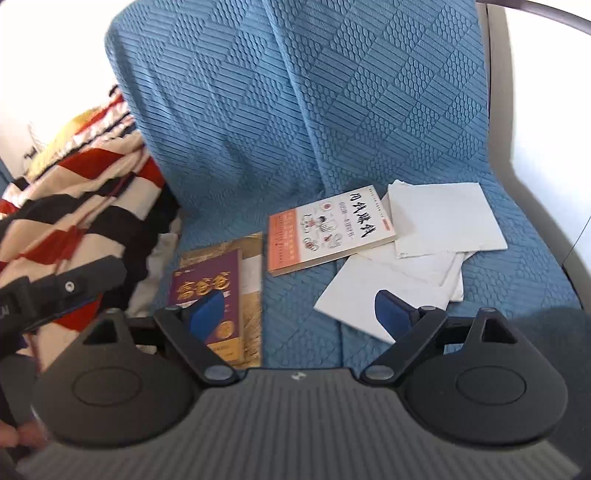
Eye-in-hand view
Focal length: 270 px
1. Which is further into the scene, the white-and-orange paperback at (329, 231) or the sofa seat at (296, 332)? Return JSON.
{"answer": "white-and-orange paperback"}
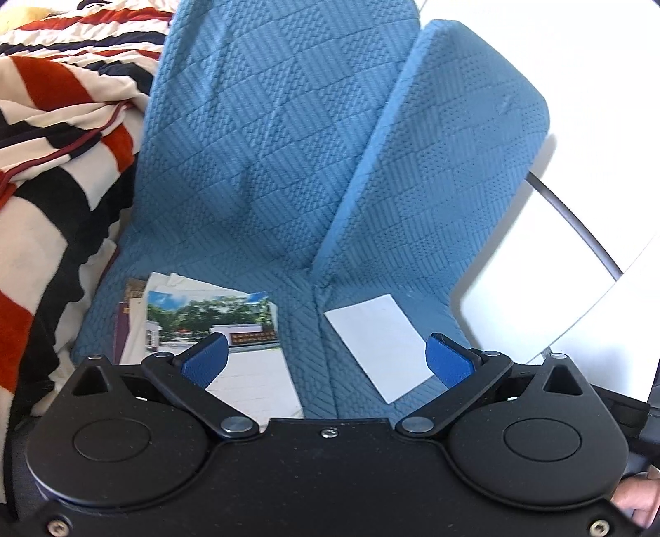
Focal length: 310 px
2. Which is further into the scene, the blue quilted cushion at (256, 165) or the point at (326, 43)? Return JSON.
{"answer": "blue quilted cushion at (256, 165)"}
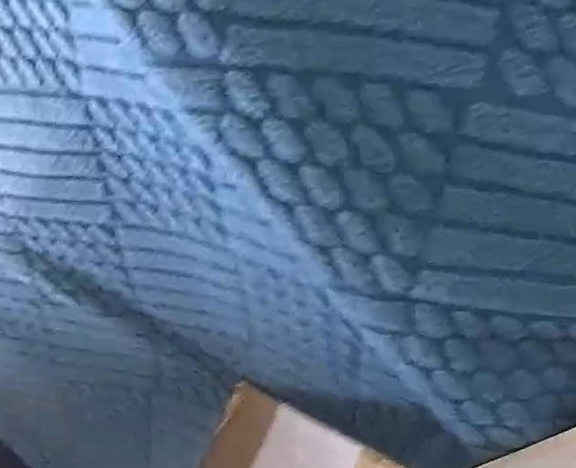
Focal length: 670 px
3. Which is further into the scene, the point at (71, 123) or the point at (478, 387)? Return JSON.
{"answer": "point at (71, 123)"}
